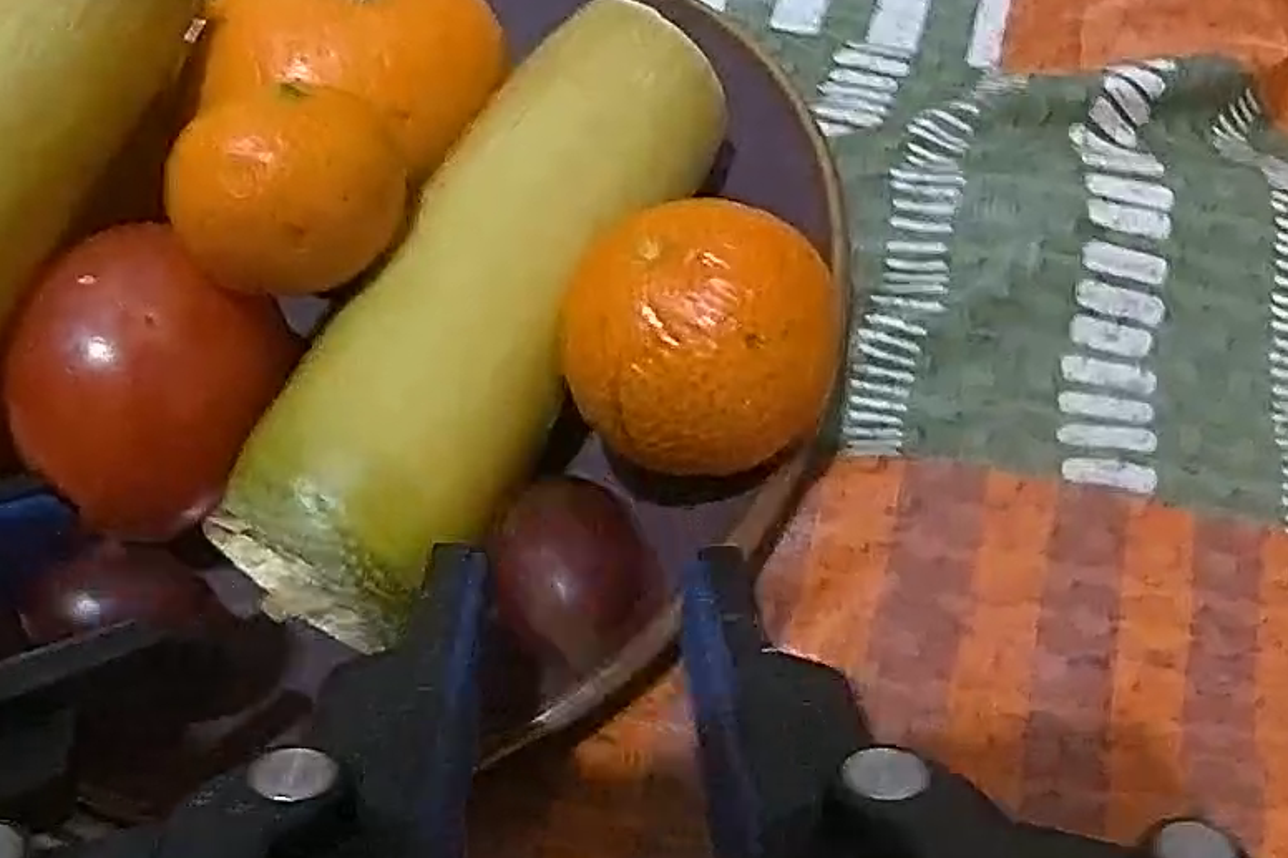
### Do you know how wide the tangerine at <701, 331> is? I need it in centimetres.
Looks like 3.6 cm.

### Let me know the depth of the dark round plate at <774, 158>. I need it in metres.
Maybe 0.169 m.

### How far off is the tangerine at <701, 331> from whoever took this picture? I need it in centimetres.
Maybe 12.4 cm.

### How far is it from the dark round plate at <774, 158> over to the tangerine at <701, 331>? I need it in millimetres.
Roughly 57 mm.

